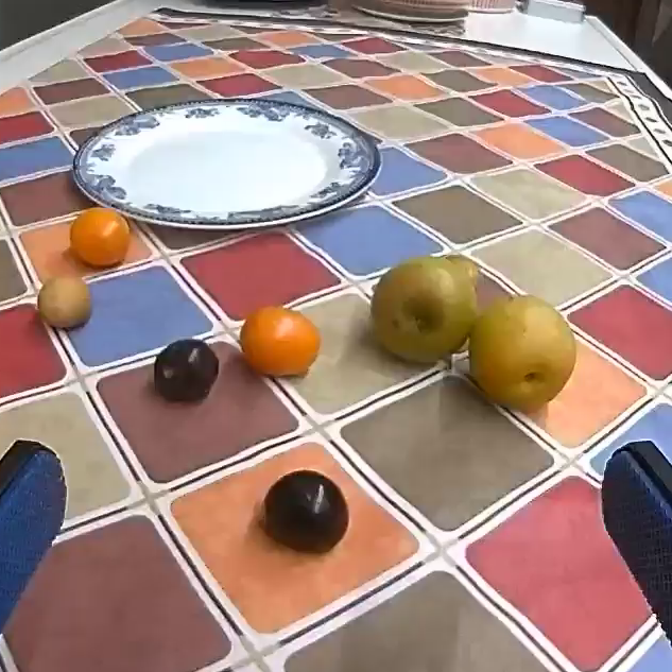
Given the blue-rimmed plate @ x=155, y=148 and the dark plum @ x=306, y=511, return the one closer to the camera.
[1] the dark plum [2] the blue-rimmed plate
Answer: 1
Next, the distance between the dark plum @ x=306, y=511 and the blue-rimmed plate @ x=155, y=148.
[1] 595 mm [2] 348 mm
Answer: 2
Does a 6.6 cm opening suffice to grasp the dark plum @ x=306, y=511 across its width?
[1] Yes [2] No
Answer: 1
